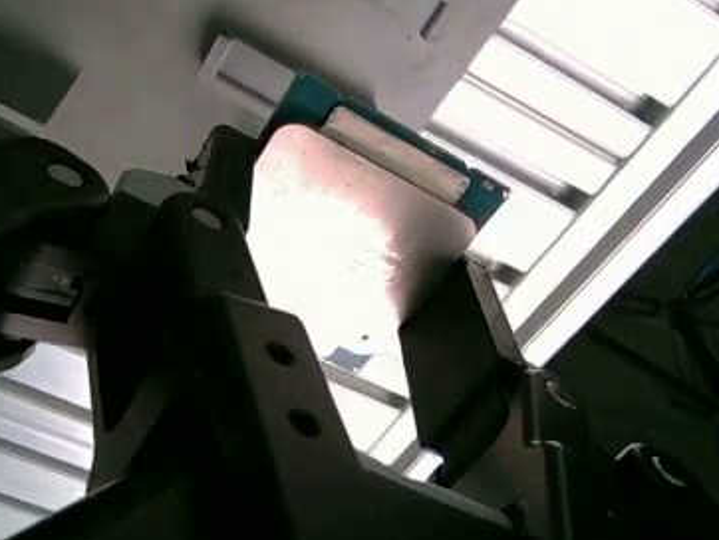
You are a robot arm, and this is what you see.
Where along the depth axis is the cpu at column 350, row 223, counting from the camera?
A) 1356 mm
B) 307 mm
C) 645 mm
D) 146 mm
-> D)
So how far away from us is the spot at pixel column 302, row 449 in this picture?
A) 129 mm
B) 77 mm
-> B)
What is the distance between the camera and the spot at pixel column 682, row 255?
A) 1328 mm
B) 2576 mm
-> A)
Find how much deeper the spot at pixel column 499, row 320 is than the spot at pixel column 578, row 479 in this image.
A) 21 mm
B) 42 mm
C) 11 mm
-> B)
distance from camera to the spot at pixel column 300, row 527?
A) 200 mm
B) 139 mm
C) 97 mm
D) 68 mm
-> D)
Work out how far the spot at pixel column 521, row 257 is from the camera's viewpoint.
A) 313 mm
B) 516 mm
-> A)
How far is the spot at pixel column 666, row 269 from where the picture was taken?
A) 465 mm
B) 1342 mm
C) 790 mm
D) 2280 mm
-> B)
